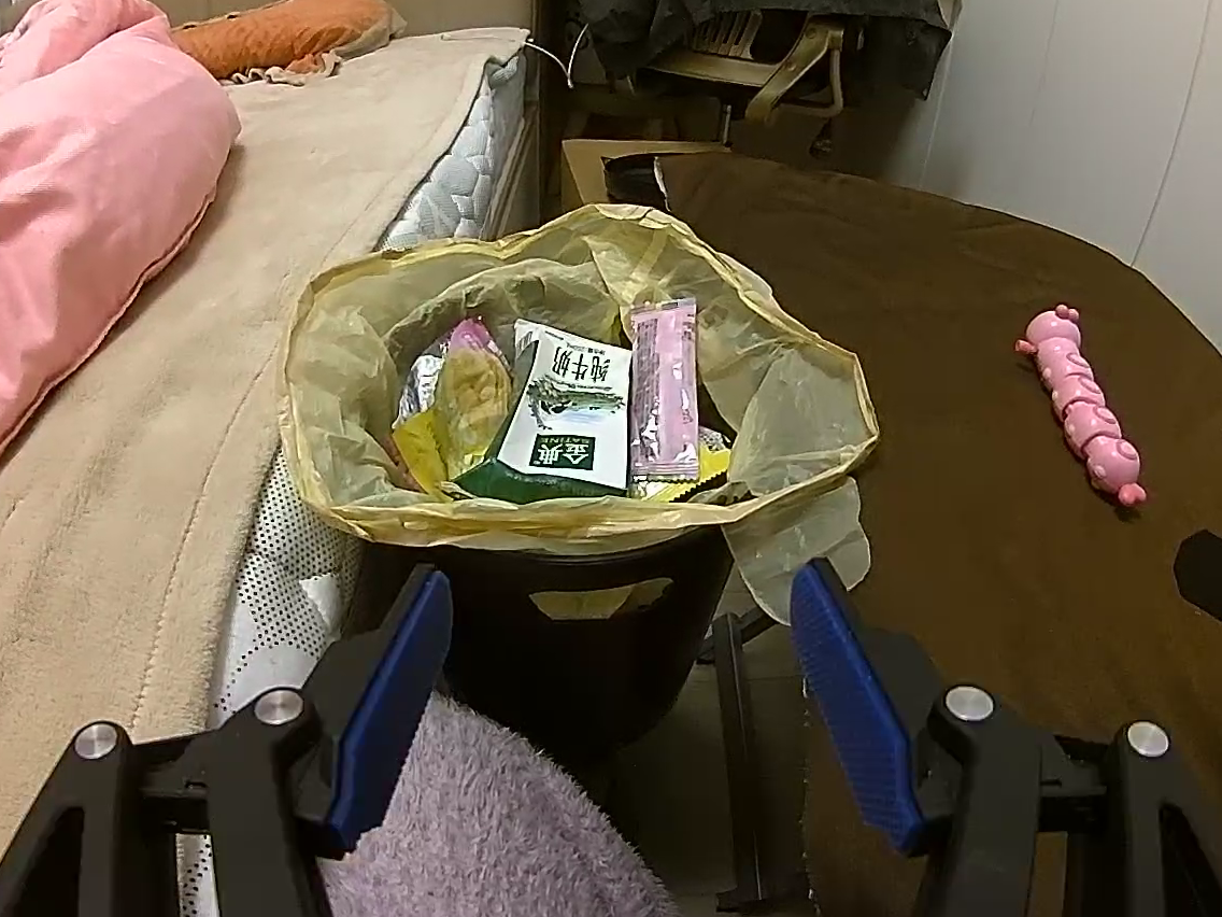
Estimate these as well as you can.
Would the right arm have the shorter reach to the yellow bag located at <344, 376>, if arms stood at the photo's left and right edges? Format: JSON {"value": "no"}
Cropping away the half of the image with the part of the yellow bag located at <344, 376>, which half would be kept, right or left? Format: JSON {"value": "right"}
